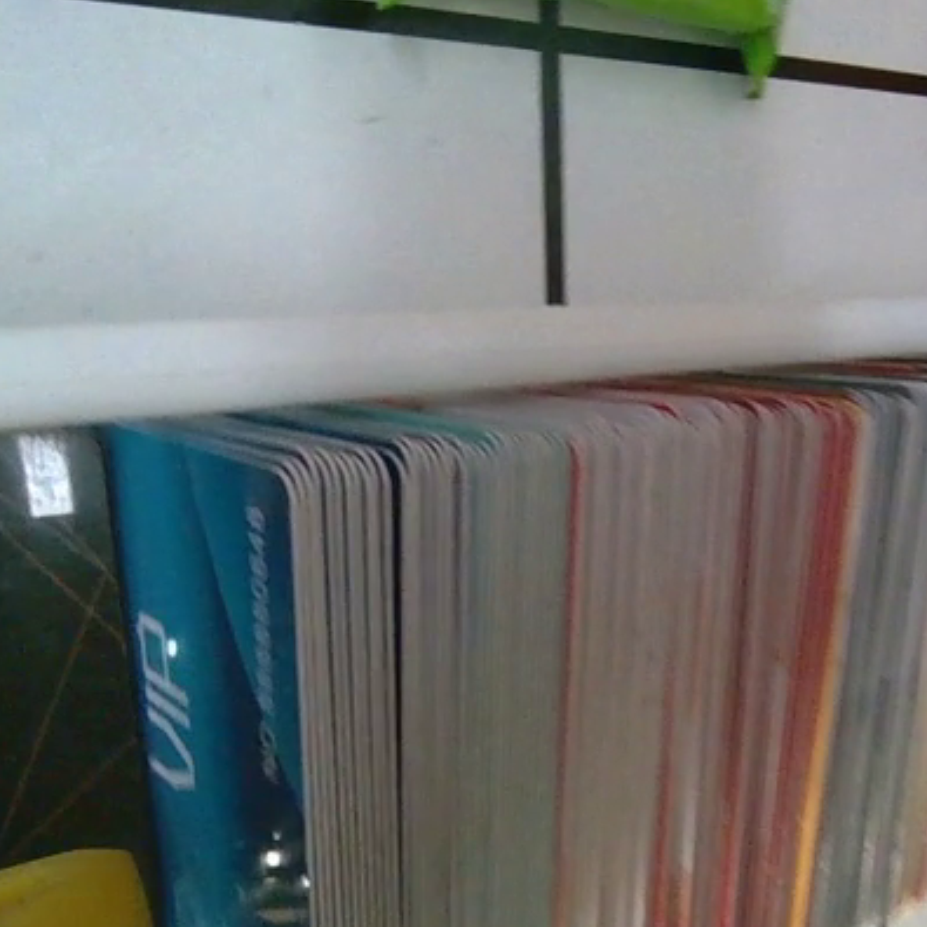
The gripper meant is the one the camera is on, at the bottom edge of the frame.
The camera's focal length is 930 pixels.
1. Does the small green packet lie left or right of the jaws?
right
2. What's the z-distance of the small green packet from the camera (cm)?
approximately 14.0 cm
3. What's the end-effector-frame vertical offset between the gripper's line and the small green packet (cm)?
up by 8.3 cm
